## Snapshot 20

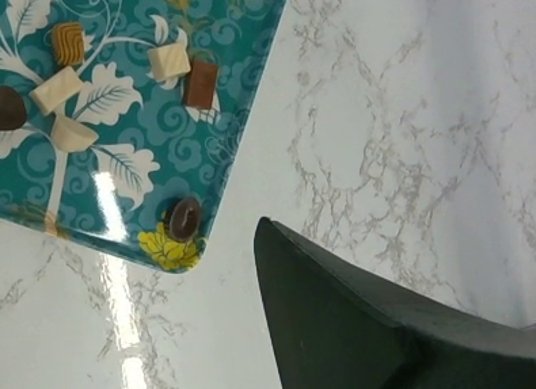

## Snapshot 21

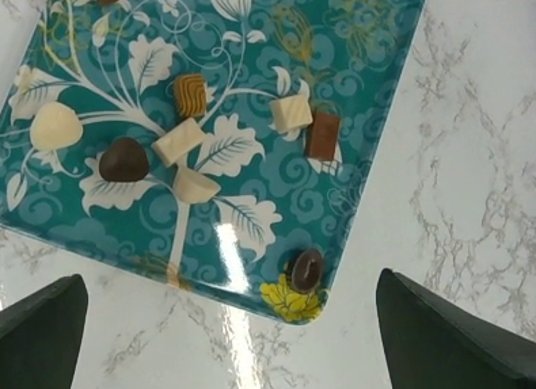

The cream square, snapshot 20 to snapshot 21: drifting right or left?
Right
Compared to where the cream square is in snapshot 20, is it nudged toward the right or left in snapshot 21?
Right
